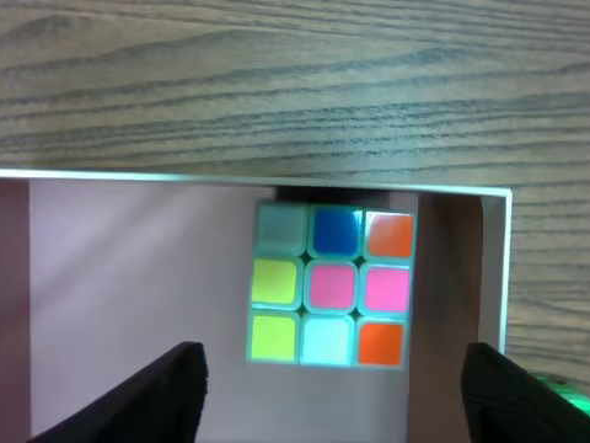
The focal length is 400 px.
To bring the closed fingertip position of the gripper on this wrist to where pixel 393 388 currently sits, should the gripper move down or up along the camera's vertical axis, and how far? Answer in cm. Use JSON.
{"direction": "down", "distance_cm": 5.0}

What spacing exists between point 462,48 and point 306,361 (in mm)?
160

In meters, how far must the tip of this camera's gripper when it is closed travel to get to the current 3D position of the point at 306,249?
0.05

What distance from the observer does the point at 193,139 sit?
197 mm

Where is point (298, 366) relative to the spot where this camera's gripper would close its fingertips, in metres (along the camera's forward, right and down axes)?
(0.105, -0.006, 0.038)

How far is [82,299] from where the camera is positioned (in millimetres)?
203

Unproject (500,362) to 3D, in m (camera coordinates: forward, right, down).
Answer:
(0.076, 0.041, 0.028)

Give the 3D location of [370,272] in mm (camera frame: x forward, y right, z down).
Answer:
(138, 27, 18)

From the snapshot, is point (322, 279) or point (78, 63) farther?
point (78, 63)

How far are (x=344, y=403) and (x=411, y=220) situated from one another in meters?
0.11

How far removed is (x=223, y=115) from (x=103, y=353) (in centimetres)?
13.1

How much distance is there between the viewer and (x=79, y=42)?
0.20 metres

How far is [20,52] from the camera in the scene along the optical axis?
200mm

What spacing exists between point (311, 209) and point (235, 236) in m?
0.07

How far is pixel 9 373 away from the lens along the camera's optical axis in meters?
0.19

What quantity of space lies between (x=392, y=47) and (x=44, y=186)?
0.18m

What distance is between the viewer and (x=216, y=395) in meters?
0.20

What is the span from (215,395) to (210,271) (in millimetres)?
63

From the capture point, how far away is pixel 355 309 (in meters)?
0.14

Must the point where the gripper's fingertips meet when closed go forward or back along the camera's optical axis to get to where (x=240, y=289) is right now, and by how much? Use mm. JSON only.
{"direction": "forward", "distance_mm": 105}

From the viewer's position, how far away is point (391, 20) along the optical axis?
0.615ft

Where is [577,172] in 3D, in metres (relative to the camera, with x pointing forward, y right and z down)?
(0.186, 0.141, -0.024)

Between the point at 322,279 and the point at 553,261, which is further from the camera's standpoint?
the point at 553,261

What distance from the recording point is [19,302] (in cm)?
19.4

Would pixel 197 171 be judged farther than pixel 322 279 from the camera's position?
Yes
